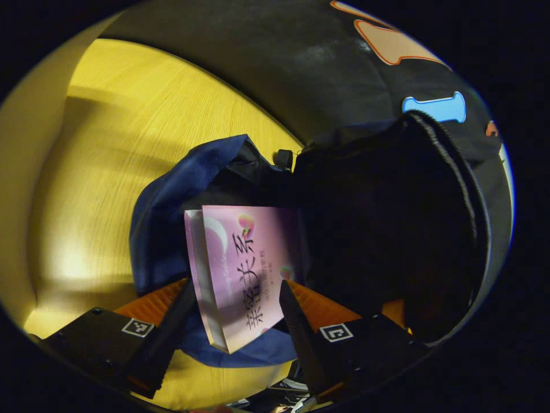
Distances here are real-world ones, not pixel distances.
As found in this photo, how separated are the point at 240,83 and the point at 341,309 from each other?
428 millimetres

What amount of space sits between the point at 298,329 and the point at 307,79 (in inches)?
16.26

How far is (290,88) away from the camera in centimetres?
30.5

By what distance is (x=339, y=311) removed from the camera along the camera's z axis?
93 millimetres

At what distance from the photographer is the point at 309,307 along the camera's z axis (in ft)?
0.330

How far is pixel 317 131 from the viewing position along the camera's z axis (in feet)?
1.370

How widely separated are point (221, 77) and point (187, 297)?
1.373ft

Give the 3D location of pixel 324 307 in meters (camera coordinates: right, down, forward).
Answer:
(0.035, 0.072, 0.099)

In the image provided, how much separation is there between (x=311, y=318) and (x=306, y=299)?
0.025 metres

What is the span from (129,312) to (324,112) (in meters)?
0.461

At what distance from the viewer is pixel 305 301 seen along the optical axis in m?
0.108

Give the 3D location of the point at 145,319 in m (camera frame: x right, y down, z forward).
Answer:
(-0.065, 0.069, 0.061)

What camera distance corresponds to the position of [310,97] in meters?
0.318

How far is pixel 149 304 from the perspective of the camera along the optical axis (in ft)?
0.251

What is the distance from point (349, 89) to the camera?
27.4 centimetres

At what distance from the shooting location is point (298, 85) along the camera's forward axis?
293 mm

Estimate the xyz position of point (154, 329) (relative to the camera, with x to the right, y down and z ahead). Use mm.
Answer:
(-52, 66, 52)
